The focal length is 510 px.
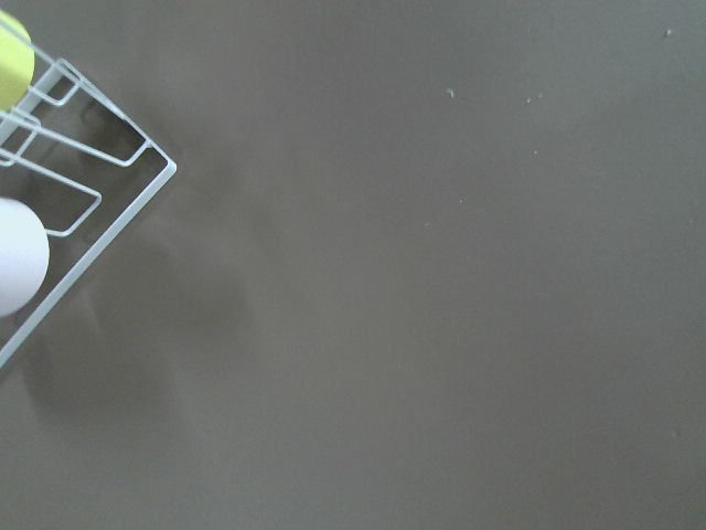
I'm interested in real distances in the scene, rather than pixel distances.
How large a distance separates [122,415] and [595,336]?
363 mm

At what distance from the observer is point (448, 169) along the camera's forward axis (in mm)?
398

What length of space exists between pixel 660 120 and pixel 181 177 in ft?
1.230

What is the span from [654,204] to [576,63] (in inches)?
4.91

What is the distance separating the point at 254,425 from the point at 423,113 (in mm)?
274

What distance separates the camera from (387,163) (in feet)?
1.316

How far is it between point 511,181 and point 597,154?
0.226ft

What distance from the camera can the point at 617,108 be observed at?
0.395 meters

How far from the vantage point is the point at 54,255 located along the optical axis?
408mm

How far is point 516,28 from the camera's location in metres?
0.404

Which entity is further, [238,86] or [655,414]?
[238,86]

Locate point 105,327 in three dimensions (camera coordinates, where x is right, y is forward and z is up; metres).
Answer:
(-0.194, 0.402, -0.046)

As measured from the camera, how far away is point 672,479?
36.9 cm

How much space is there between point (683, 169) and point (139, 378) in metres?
0.446

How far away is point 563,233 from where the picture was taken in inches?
15.32

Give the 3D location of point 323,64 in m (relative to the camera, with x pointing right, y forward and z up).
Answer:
(-0.024, 0.411, 0.163)

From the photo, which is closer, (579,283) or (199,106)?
(579,283)

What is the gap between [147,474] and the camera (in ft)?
1.280

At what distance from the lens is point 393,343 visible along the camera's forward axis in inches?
15.31

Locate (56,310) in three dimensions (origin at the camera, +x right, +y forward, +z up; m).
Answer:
(-0.235, 0.405, -0.034)

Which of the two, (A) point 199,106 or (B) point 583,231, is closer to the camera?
(B) point 583,231
